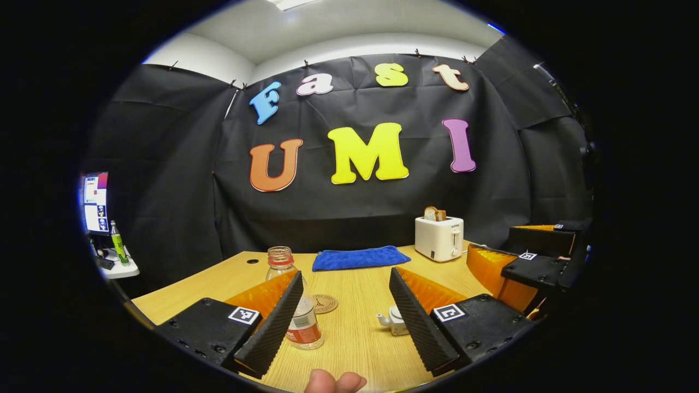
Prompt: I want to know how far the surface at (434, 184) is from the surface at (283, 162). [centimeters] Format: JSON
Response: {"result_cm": 71.7}

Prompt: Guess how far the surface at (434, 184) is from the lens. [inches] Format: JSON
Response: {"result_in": 28.6}

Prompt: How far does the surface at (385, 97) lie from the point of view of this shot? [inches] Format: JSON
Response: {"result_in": 29.5}

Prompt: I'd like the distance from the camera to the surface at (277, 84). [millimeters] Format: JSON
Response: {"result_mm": 832}

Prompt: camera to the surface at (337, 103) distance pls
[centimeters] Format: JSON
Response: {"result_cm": 77.1}

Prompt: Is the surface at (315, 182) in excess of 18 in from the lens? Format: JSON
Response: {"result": true}

